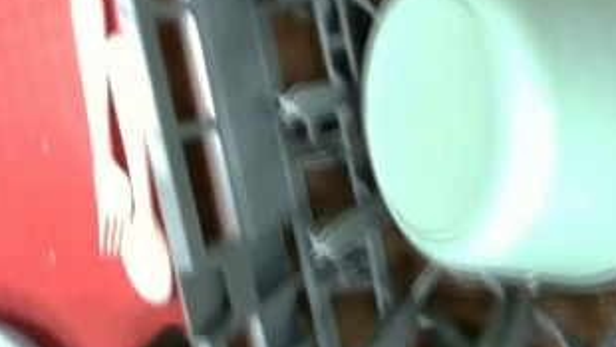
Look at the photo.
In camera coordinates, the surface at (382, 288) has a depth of 32 cm.
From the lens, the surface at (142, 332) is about 40 cm away.
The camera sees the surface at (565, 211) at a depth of 19 cm.
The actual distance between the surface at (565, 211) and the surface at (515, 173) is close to 2 cm.
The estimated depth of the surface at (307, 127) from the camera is 32 cm.
